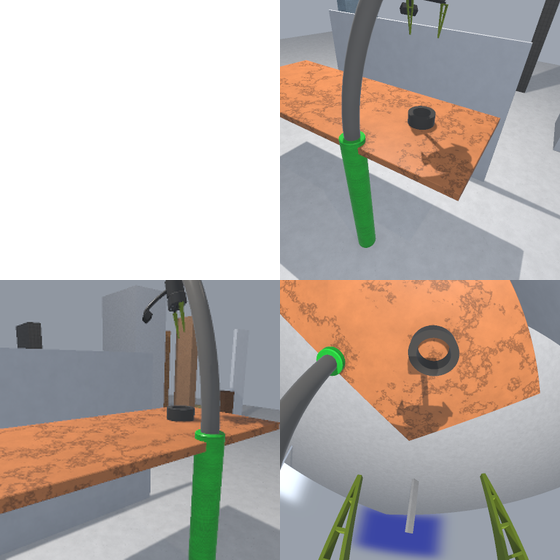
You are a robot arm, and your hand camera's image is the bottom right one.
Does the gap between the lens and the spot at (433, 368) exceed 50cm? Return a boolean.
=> False
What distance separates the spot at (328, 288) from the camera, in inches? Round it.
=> 10in.
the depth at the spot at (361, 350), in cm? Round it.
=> 37cm.
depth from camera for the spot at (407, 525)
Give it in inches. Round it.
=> 75in.
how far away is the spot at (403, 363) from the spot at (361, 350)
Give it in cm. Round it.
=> 12cm.
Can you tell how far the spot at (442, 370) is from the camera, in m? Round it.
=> 0.35m.
